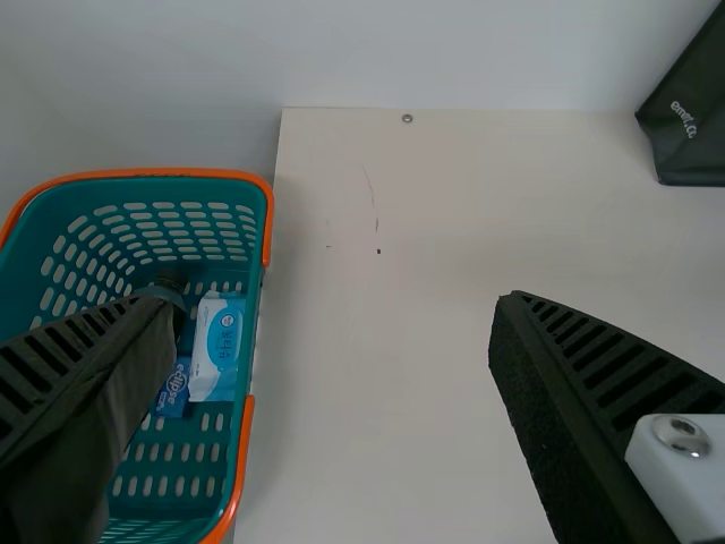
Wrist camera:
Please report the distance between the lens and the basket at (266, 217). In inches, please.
17.8 inches
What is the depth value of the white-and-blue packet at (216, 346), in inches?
21.4 inches
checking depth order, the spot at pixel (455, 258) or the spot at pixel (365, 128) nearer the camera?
the spot at pixel (455, 258)
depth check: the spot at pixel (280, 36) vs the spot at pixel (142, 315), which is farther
the spot at pixel (280, 36)
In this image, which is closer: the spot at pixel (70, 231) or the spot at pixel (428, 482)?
the spot at pixel (428, 482)
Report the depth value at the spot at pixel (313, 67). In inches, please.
21.5 inches
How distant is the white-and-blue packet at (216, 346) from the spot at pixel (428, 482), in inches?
11.7 inches
